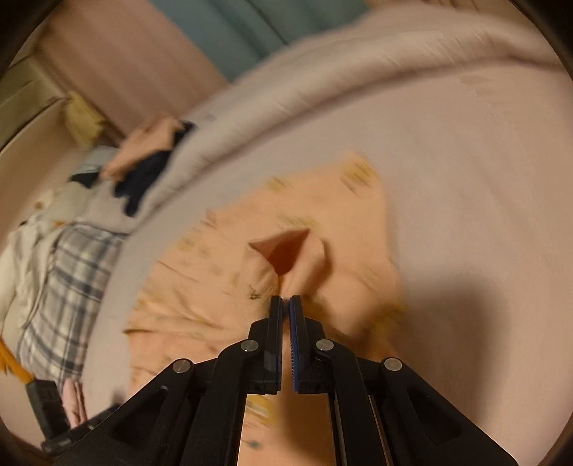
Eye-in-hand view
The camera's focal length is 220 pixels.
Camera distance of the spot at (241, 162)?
12.3 inches from the camera.
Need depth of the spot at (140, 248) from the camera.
I'd estimate 15.8 inches.
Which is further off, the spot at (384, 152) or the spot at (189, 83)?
The spot at (189, 83) is further away.
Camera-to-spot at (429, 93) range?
The depth is 7.4 inches.
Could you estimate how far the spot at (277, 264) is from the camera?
Somewhere near 5.9 inches.
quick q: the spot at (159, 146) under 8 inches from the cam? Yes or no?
No
